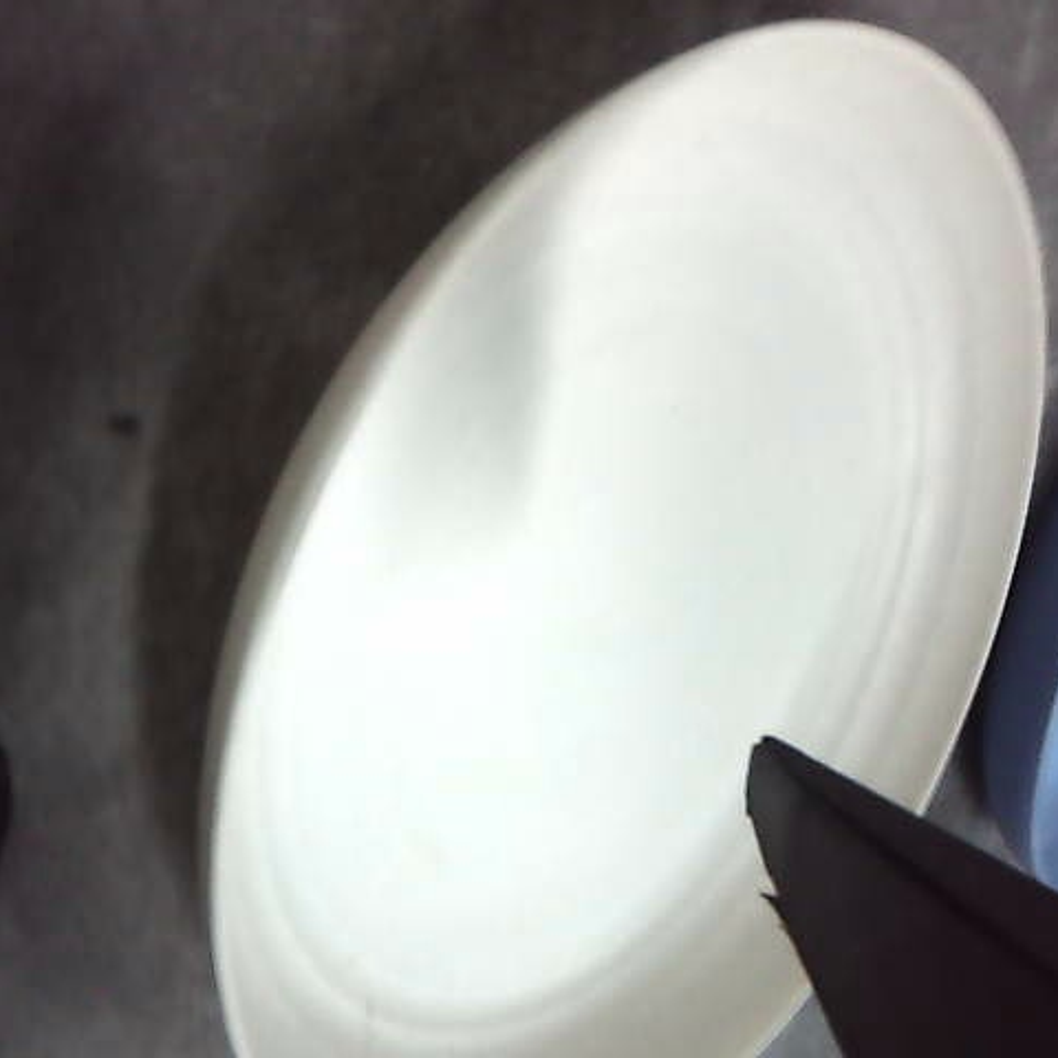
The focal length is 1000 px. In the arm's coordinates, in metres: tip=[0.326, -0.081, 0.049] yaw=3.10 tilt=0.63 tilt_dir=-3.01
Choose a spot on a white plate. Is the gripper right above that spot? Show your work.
White plate: at (631, 574)
Going straight down, the gripper lands at: (293, 705)
Offset right in the picture ≈ 0.075 m
Offset up in the picture ≈ 0.005 m
Picture right, in the arm's axes = (cos(yaw), sin(yaw)) = (cos(3.10), sin(3.10)) = (-0.999, 0.042)
Picture up, in the arm's axes = (-sin(yaw), cos(yaw)) = (-0.042, -0.999)
Move = offset right × picture right + offset up × picture up = 0.075 × (-0.999, 0.042) + 0.005 × (-0.042, -0.999) = (-0.075, -0.002) m
Target = tip + move = (0.326, -0.081) + (-0.075, -0.002) = (0.251, -0.083) m
Distance to move = √((-0.075)² + (-0.002)²) = 0.075 m
Lined up (within 0.02 m)? 0.075 ≥ 0.02, so no
